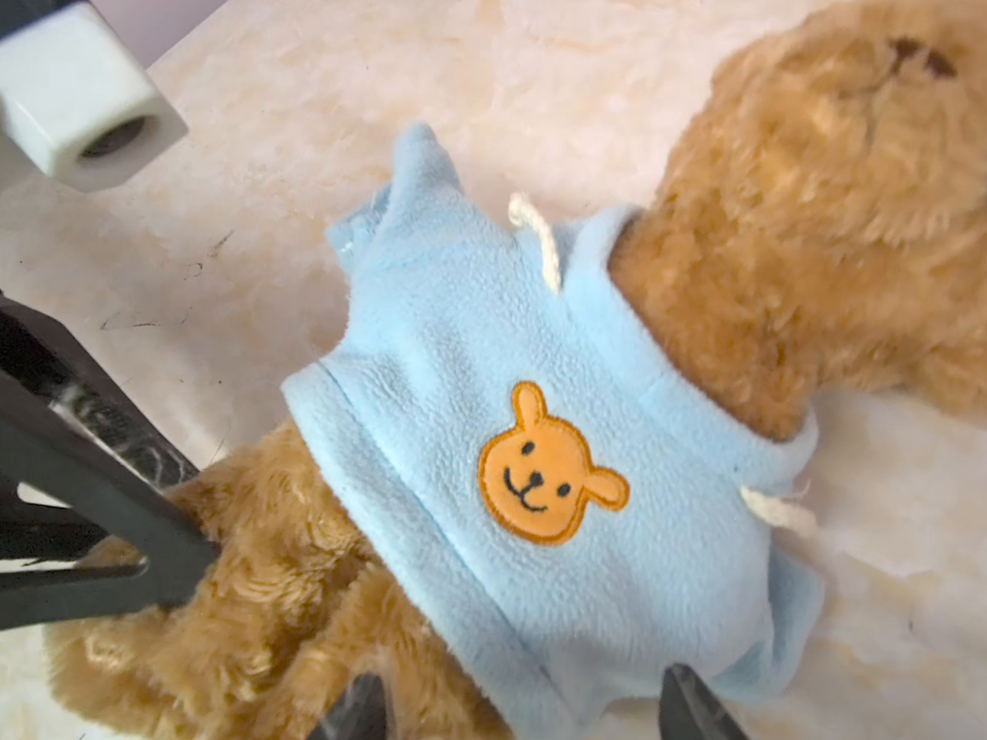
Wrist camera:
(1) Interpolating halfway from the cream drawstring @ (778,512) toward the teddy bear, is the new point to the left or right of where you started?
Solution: left
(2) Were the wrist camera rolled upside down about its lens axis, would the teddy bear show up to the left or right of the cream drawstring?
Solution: right
